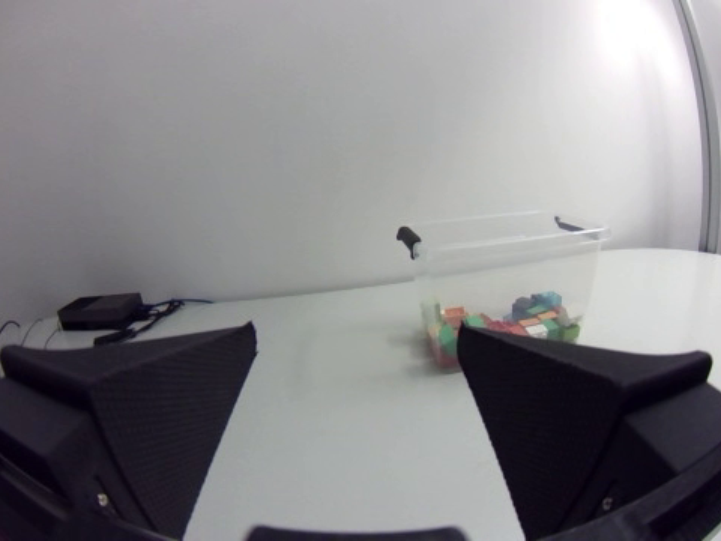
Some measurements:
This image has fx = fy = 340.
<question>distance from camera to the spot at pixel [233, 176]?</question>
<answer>72.8 centimetres</answer>
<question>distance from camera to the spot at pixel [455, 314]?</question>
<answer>40.1 centimetres</answer>
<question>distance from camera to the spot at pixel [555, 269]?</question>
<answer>38.5 centimetres</answer>
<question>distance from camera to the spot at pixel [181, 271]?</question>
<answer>77.9 centimetres</answer>
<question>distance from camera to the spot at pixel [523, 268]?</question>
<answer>38.1 centimetres</answer>
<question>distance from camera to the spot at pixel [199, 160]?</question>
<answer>70.9 centimetres</answer>
